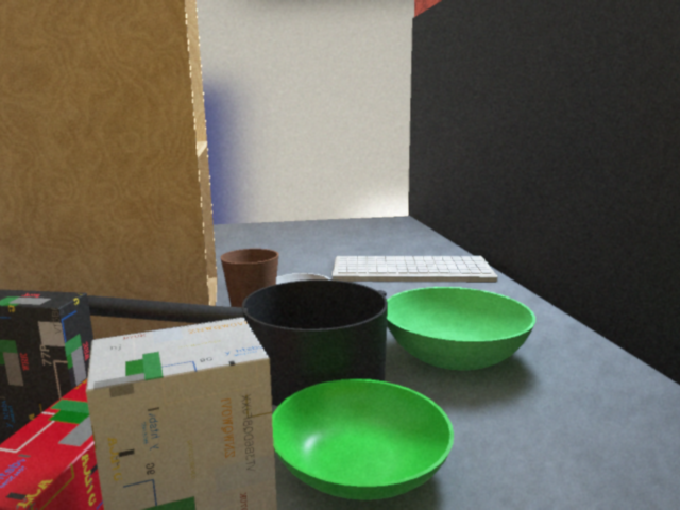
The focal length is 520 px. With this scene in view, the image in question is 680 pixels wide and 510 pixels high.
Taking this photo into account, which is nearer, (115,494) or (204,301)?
(115,494)

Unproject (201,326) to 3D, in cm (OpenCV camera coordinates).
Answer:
(-9.1, 4.7, 33.6)

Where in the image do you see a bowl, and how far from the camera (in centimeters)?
[458, 322], 74.5 centimeters

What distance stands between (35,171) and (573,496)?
2.118ft

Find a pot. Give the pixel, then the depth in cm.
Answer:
(290, 346), 53.7 cm

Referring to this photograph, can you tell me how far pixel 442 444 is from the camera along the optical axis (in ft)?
1.511

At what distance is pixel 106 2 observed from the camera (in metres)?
0.570

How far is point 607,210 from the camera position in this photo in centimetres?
72.0

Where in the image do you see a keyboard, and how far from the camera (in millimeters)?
[413,269], 1003 millimeters

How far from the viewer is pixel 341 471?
18.06 inches

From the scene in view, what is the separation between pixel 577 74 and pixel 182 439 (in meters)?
0.734

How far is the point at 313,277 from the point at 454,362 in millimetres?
377

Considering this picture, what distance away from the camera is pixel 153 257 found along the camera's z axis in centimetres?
65.2

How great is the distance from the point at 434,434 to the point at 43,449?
1.053ft

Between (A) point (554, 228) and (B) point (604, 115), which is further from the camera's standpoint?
(A) point (554, 228)

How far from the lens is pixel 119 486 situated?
0.907ft

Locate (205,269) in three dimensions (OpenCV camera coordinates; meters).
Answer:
(-0.176, 0.019, 0.670)

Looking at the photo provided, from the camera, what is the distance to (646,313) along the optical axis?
66.0 cm

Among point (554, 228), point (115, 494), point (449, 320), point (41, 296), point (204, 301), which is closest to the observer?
point (115, 494)

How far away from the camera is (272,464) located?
1.020 ft
